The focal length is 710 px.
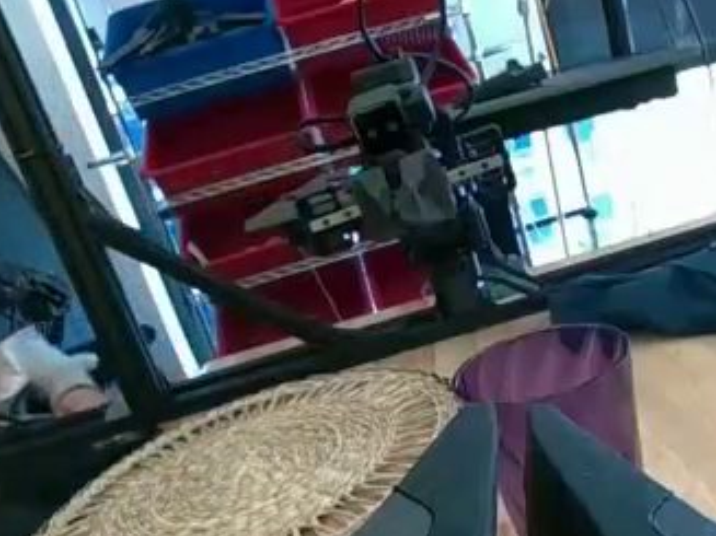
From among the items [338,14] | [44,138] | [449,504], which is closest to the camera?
[449,504]

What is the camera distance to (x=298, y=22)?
253.1 cm

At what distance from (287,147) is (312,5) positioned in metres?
0.526

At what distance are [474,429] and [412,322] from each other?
0.706m

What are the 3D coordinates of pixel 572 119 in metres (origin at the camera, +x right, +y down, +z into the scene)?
(0.347, -0.240, 1.122)

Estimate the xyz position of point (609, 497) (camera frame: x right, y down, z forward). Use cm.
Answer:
(2.6, 2.4, 6.9)

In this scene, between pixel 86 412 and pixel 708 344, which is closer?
pixel 708 344

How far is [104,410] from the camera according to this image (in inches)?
33.77

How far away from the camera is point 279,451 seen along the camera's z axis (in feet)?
2.001

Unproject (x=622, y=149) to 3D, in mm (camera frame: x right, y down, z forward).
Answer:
(1199, -537, 3110)

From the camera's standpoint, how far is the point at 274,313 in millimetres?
778

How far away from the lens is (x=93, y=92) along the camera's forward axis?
8.146ft

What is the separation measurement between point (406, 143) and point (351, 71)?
2030mm

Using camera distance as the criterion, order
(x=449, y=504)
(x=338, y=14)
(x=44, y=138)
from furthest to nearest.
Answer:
(x=338, y=14) → (x=44, y=138) → (x=449, y=504)

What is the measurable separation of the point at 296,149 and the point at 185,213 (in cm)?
48.9

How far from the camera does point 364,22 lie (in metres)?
2.456

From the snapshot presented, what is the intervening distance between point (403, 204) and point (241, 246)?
7.187 feet

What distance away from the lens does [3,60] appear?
71.5 cm

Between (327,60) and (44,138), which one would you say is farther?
(327,60)

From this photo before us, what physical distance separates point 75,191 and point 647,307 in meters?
0.568

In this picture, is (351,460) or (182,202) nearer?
(351,460)

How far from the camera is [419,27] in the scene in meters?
2.489

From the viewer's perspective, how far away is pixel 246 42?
2.535 m
